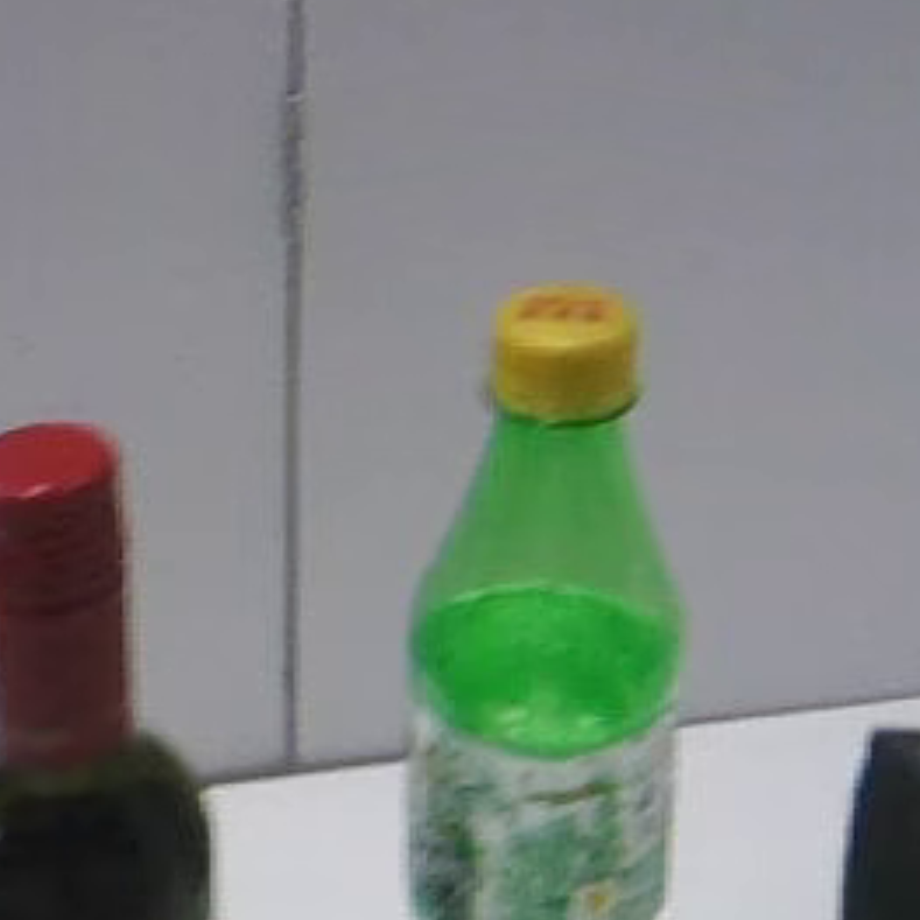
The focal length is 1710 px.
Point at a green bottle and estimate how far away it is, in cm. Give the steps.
Position in the image: (543, 802)
Edges: (411, 770), (673, 775)
Size in pixels = sqrt((673 - 411)^2 + (775 - 770)^2) = 262 px
Physical size: about 5.7 cm
Depth = focal length * physical size / size in pixels = 1710 * 5.7 / 262 = 37.2 cm
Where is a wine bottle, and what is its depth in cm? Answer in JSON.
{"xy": [71, 907], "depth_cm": 31.4}
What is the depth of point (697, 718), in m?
0.616
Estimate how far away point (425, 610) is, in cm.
37.4
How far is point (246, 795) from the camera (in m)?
0.598
